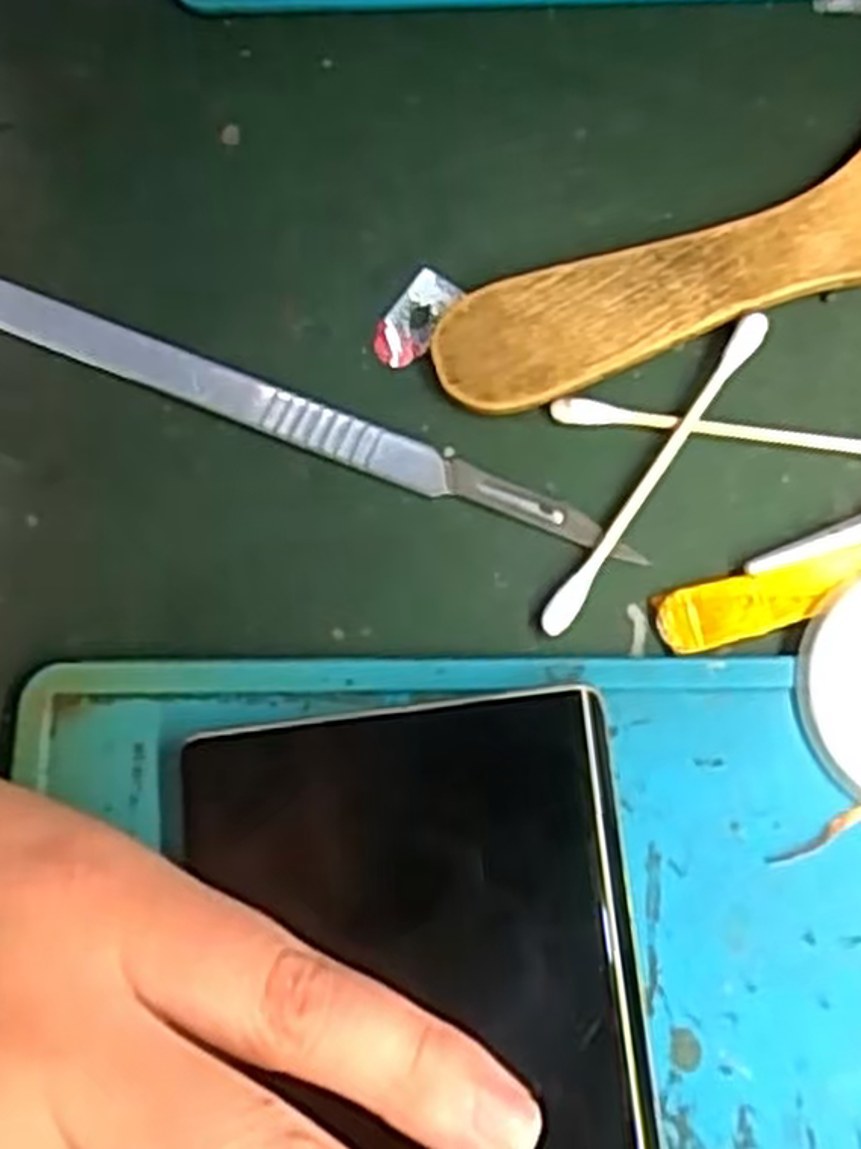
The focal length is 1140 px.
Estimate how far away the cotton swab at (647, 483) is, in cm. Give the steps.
Edges: (765, 313), (546, 633)
Actual span ≈ 7.2 cm
Span in the image = sqrt((765 - 546)^2 + (633 - 313)^2) = 388 px
Distance = focal length * actual span / span in the image = 1140 * 7.2 / 388 = 21.2 cm
